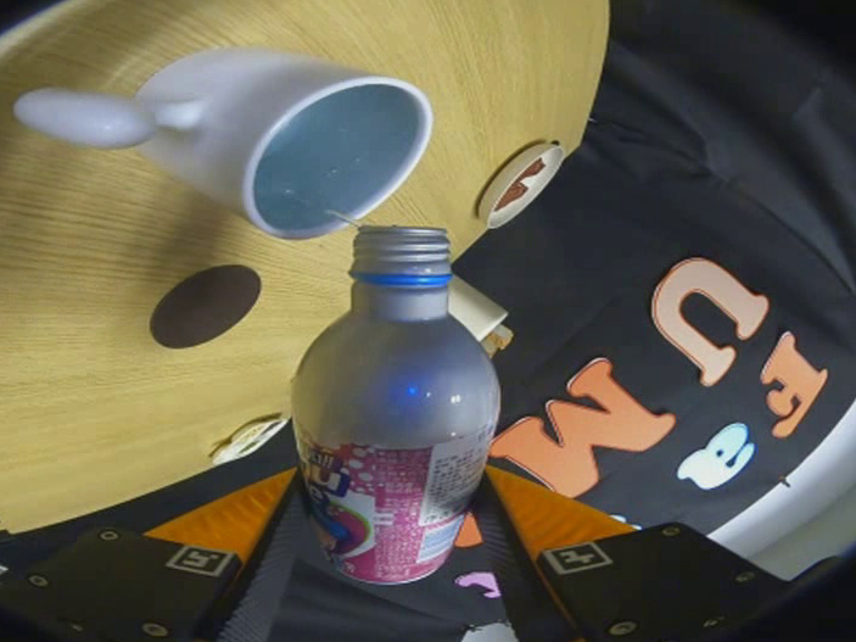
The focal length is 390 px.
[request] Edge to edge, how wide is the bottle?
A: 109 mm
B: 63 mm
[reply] B
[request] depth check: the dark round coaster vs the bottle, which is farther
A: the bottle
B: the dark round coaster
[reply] B
